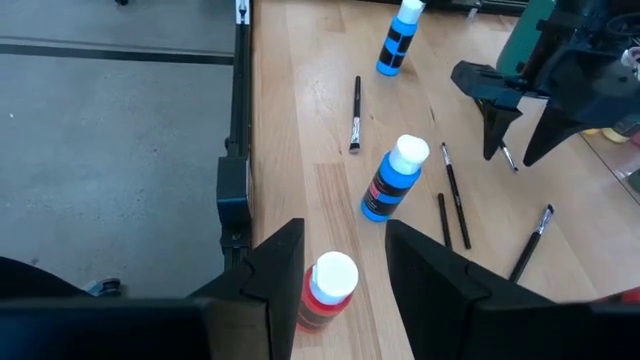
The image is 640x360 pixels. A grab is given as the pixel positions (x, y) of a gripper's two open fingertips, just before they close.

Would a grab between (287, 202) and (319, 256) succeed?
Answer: No

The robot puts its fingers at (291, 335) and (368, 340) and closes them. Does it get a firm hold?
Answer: No

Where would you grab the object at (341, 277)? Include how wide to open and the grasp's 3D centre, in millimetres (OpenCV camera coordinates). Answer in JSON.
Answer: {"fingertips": [[290, 290], [362, 289]], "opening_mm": 47, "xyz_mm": [6, 73, 210]}

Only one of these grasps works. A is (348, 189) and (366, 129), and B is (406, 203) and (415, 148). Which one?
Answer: B

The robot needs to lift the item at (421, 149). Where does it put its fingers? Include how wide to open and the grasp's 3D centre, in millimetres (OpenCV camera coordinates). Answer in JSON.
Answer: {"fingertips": [[370, 154], [428, 187]], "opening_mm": 56, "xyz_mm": [69, -6, 279]}

